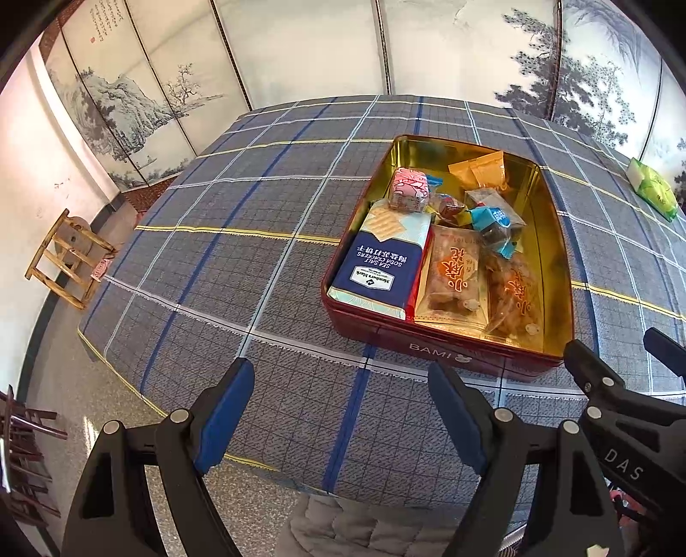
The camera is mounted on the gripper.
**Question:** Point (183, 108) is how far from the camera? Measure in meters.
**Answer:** 0.805m

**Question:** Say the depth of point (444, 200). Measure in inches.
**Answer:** 8.6in

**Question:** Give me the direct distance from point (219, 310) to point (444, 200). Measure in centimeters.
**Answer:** 23.6cm

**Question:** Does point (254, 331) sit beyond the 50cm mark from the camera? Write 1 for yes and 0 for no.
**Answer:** 0

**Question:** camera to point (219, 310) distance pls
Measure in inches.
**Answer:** 9.2in

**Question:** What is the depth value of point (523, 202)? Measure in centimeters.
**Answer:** 24.8cm

